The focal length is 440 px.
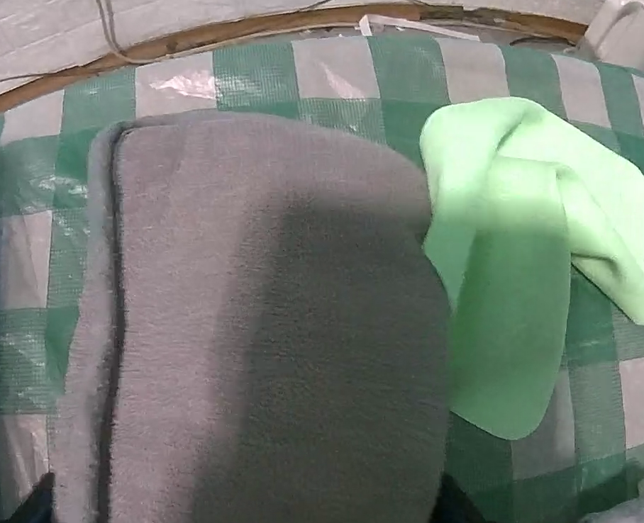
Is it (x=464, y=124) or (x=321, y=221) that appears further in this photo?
(x=464, y=124)

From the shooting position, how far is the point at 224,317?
9.5 centimetres

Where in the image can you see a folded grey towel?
(264,371)

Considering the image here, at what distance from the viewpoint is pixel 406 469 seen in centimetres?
8.8

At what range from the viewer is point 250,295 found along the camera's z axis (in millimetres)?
97

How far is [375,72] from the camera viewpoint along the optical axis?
0.16 metres

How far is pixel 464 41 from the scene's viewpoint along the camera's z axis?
0.17m

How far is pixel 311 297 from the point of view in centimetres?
9.9

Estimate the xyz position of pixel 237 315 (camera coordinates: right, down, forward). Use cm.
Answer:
(-1.9, 1.2, 9.5)

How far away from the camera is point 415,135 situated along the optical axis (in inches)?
6.21

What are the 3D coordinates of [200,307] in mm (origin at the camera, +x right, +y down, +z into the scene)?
(-28, 10, 96)

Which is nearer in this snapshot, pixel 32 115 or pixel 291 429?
pixel 291 429

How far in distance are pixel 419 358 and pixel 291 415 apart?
3.3 cm

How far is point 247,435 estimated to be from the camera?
8.4 centimetres

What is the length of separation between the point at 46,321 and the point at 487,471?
155 mm

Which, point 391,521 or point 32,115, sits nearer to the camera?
point 391,521

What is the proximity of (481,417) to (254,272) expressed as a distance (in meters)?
0.09

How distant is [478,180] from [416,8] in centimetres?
73.3

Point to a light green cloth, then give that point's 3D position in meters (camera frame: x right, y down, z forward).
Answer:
(520, 244), at (0.066, -0.008, 0.136)

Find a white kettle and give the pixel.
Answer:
(632, 23)
